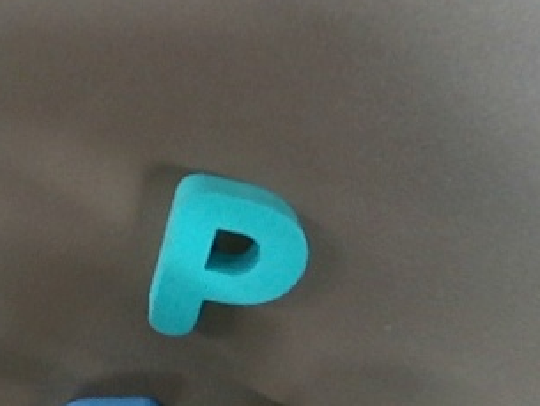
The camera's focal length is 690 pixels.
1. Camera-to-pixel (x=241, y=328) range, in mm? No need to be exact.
About 140 millimeters from the camera.
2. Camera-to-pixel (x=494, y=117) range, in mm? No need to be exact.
About 126 millimeters from the camera.
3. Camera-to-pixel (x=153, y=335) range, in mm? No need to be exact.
About 138 millimeters from the camera.
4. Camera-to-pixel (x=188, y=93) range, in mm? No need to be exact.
About 117 millimeters from the camera.
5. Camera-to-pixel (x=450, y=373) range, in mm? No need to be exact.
About 150 millimeters from the camera.
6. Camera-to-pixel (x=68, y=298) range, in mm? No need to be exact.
About 132 millimeters from the camera.
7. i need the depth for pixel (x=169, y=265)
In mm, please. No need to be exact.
It's 123 millimeters away.
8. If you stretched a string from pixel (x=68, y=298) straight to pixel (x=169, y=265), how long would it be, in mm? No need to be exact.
Around 25 millimeters, point to point.
